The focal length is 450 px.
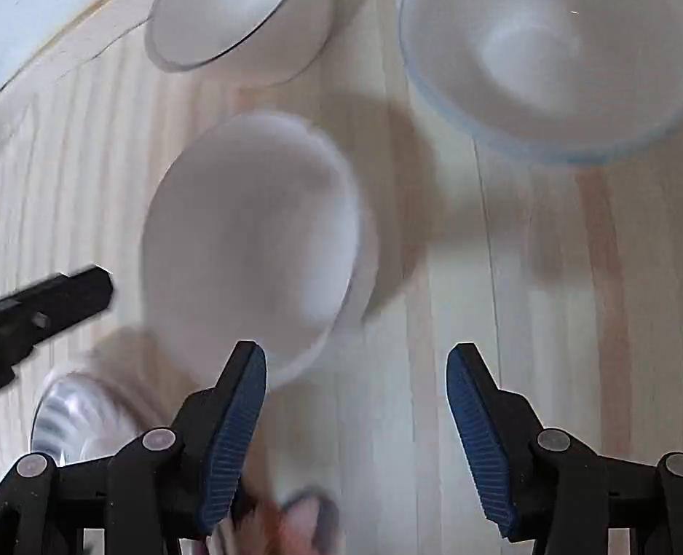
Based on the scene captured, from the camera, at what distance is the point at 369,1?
0.677 feet

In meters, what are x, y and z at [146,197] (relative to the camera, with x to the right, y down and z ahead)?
(-0.127, -0.050, 0.268)

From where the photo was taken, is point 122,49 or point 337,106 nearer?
point 337,106

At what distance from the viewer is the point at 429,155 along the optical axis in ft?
0.62

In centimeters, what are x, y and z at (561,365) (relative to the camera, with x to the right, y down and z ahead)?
(8.6, 3.6, 15.9)

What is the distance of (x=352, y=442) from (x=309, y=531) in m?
0.06

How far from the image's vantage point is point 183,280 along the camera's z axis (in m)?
0.21

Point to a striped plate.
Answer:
(67, 422)

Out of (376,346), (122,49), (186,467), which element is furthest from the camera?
(122,49)

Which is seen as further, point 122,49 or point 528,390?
point 122,49

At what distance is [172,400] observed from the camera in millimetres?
245

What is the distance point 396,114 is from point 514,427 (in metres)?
0.16

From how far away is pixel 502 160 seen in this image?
6.85 inches

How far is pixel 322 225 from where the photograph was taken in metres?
0.21

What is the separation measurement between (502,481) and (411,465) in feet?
0.40

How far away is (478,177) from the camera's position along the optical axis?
179 mm

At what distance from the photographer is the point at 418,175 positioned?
190mm

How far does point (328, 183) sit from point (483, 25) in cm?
10.6
